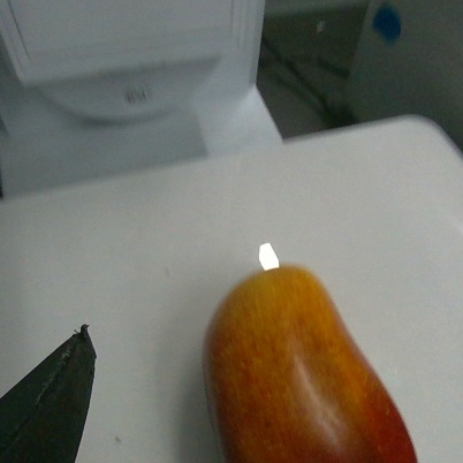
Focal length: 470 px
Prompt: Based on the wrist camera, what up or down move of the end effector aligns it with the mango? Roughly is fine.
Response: down by 4cm

